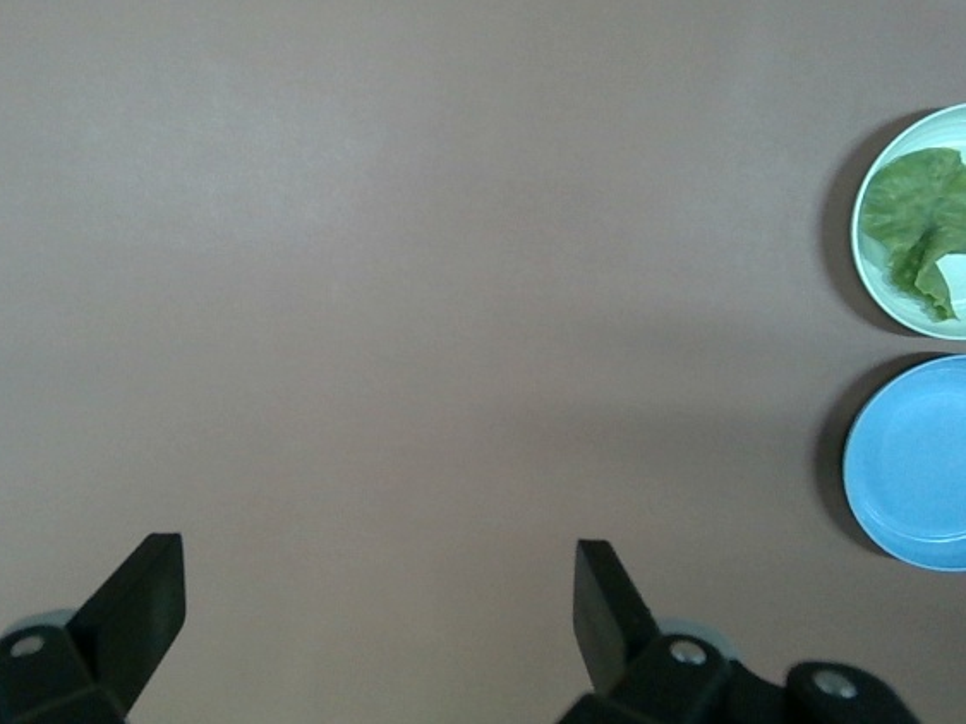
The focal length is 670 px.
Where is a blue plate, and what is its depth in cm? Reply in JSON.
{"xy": [906, 440], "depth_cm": 59.9}
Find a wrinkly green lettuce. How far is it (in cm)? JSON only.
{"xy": [915, 205], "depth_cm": 56.9}
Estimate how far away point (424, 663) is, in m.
0.654
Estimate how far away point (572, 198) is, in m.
0.590
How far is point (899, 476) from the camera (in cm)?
60.4
